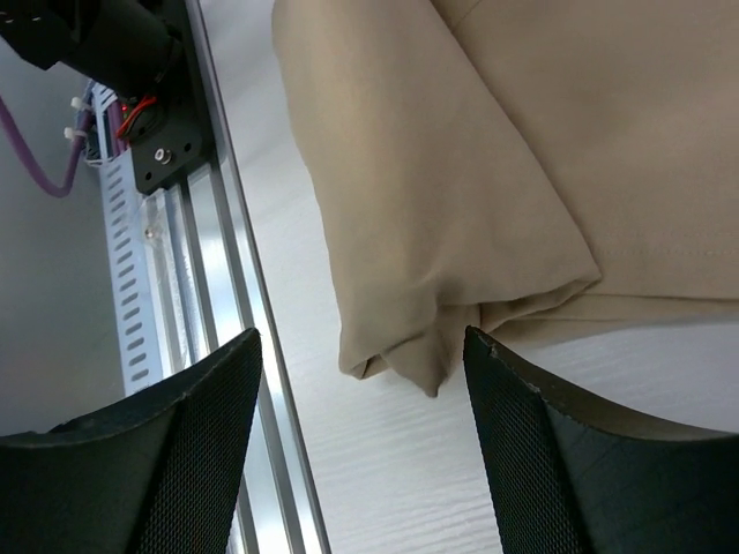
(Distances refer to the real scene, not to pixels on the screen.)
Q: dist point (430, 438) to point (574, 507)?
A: 13.8 cm
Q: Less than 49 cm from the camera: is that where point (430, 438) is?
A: yes
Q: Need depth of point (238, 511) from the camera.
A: 24.9 cm
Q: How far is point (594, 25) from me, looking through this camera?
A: 20.2 cm
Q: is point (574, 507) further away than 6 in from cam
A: no
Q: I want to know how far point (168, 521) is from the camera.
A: 8.2 cm
